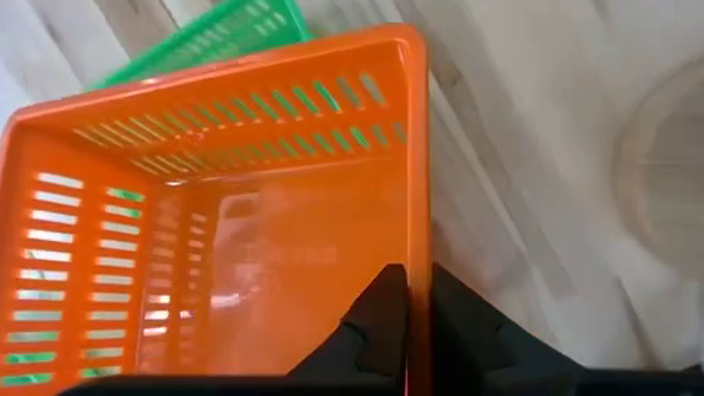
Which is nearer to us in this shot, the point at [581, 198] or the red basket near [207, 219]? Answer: Should be the red basket near [207, 219].
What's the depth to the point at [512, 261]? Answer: Roughly 33.3 cm.
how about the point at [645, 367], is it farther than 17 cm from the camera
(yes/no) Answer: yes
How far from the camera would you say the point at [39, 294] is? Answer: I'd say 16.6 cm.
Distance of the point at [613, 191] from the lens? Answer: I'd say 31.4 cm.
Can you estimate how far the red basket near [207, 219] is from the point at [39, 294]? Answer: Approximately 6.4 cm.
